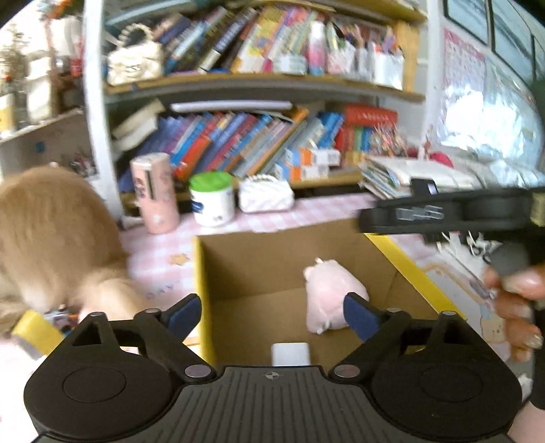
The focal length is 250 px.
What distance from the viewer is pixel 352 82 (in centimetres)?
56.9

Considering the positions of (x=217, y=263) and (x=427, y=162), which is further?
(x=427, y=162)

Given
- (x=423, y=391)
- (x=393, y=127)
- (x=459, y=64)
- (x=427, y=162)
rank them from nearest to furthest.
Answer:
(x=423, y=391)
(x=427, y=162)
(x=393, y=127)
(x=459, y=64)

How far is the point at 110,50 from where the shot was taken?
14.59 inches

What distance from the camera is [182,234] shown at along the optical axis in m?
0.531

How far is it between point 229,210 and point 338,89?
493 millimetres

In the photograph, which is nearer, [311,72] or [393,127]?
[311,72]

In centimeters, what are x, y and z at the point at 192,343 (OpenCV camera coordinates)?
(-10.6, 14.2, 30.1)

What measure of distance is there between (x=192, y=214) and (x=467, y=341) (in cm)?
61.1

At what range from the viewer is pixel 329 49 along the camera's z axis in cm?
54.1

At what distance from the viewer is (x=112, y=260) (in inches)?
15.21

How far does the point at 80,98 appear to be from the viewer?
454mm

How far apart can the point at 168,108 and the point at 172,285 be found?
45.0 centimetres

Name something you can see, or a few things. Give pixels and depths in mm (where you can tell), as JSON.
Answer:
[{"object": "pink tumbler", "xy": [157, 198], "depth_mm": 485}, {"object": "cardboard box", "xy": [201, 273], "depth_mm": 262}, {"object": "pink plush toy", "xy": [332, 296], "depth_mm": 293}, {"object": "fluffy tan plush", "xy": [51, 239]}, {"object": "white quilted purse", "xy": [266, 196], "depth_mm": 584}, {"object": "small white block", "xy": [290, 353]}]

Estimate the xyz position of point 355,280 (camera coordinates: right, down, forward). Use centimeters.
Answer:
(10.3, 5.7, 30.9)

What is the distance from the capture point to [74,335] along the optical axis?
65mm

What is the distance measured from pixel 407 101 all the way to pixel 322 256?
72.4cm

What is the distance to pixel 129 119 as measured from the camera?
504mm
